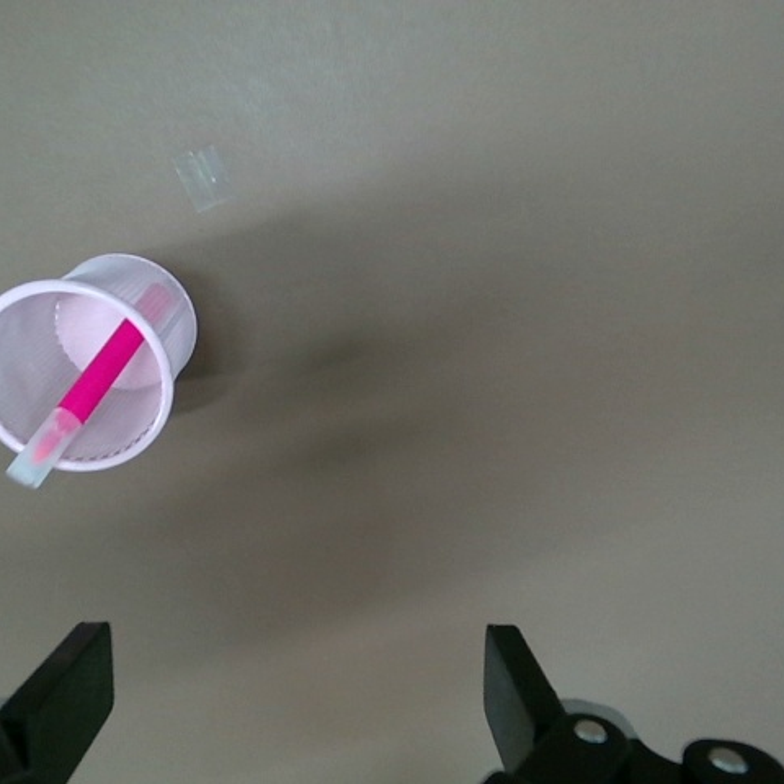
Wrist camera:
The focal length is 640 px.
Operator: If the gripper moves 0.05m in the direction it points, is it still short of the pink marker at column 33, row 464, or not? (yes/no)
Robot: yes
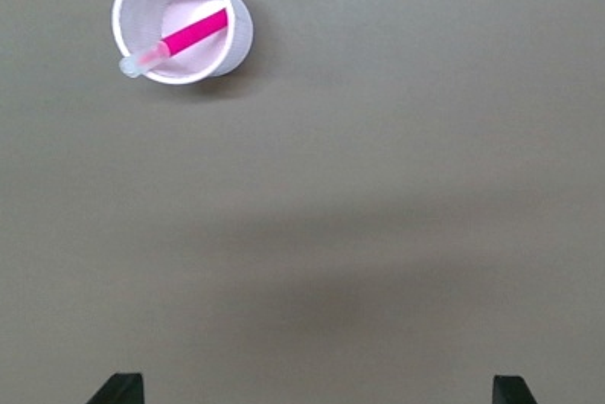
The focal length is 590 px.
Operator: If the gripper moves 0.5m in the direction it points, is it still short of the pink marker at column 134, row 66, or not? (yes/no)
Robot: no
